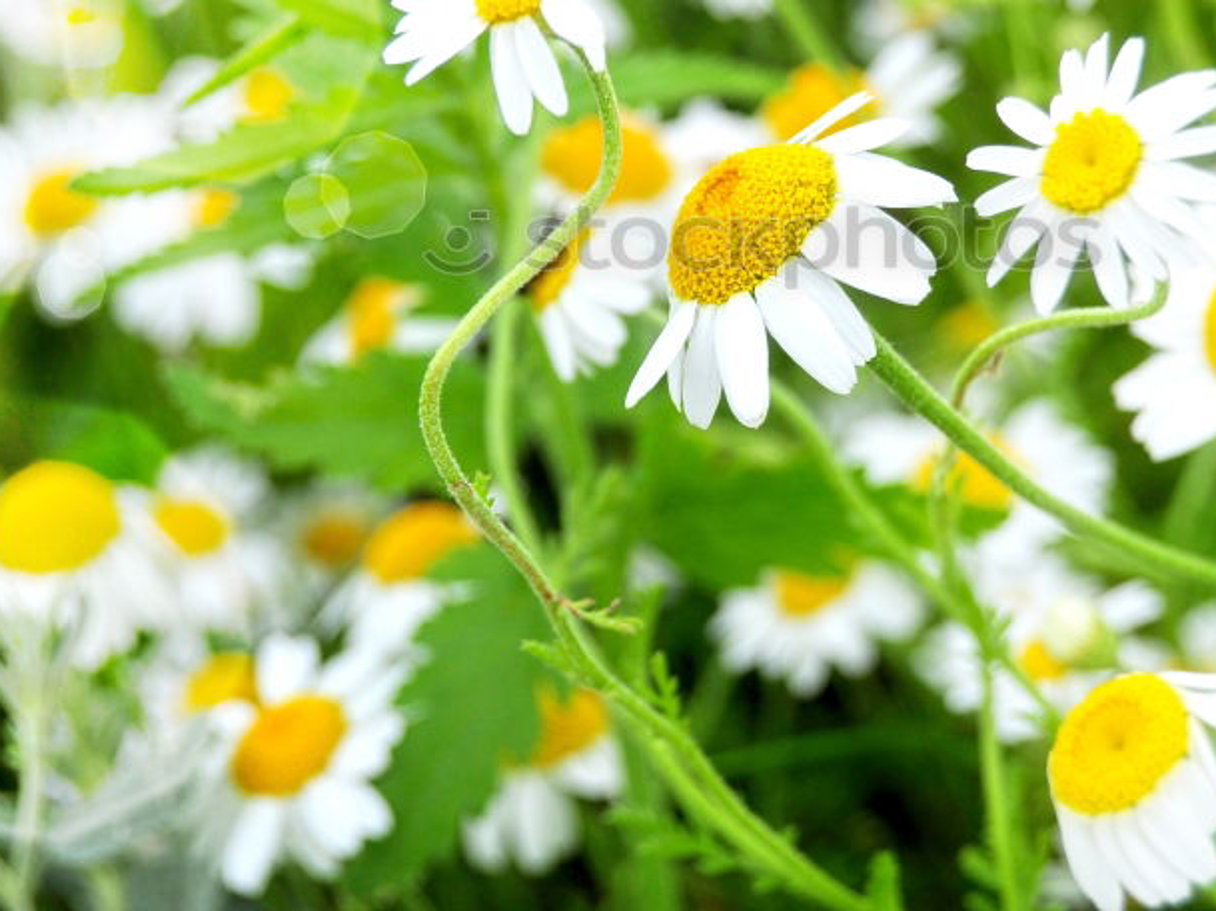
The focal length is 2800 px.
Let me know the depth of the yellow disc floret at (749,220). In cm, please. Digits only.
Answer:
14.0
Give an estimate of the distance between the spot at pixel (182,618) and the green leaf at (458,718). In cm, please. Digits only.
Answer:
3.9
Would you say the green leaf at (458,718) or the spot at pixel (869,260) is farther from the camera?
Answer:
green leaf at (458,718)
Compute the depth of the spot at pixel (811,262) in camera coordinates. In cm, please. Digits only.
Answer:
14.0
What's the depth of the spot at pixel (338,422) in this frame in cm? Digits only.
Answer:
19.0
